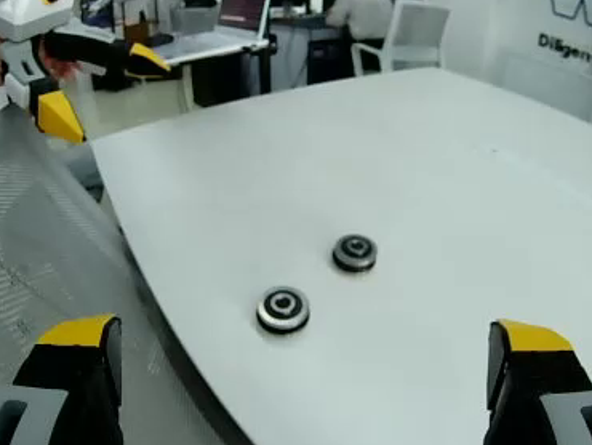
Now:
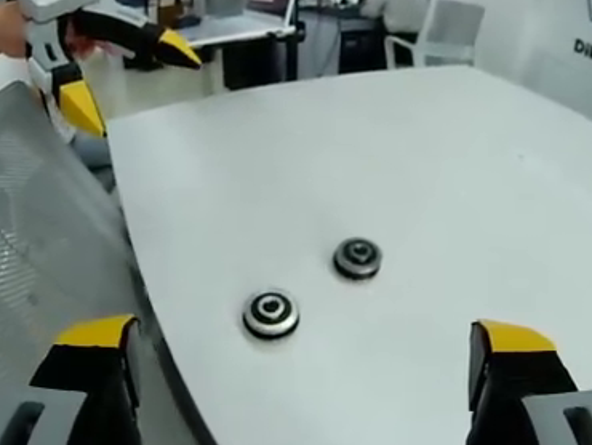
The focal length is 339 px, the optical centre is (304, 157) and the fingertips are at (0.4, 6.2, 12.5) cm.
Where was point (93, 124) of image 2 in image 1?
[72, 129]
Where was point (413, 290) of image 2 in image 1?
[411, 280]
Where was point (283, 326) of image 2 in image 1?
[296, 321]
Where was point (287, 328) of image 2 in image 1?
[299, 323]
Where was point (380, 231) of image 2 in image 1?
[371, 226]
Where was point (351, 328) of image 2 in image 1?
[358, 318]
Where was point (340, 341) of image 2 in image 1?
[349, 331]
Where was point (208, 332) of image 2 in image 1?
[224, 330]
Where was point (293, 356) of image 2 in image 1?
[307, 349]
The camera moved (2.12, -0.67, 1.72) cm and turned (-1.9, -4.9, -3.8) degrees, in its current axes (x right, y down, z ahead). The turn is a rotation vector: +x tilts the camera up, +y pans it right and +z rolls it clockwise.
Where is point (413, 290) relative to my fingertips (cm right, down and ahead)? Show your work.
Same point in image 1: (411, 280)
Lens distortion: too large to triangulate
Estimated depth ≈ 27.5 cm
Right of the camera ≈ 9.8 cm
Down from the camera ≈ 11.9 cm
From the fingertips = (right, down, depth) − fingertips = (9.8, 11.9, 27.5) − (0.4, 6.2, 12.5) = (9.4, 5.7, 15.0) cm
Would the fingertips close on that exact spot? no
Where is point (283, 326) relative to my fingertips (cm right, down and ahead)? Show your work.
Same point in image 1: (296, 321)
Lens distortion: significant, but it mostly cancels in the depth
Without the rotation = (296, 321) rotated by (1.9, 4.9, 3.8) degrees = (315, 307)
Disparity in x = 315 − 283 = 32 px
Pixels from centre = 315 − 304 = 11 px
Depth = (focal length × move right − pixels from centre × move ahead) ÷ disparity = (339 × 2.12 − 11 × 1.72) ÷ 32 = (718.68 − 18.92) ÷ 32 = 699.76 ÷ 32 = 21.9 cm
Right of the camera ≈ -1.4 cm
Down from the camera ≈ 12.0 cm
From the fingertips = (right, down, depth) − fingertips = (-1.4, 12.0, 21.9) − (0.4, 6.2, 12.5) = (-1.8, 5.8, 9.4) cm
Would the fingertips close on that exact spot? no
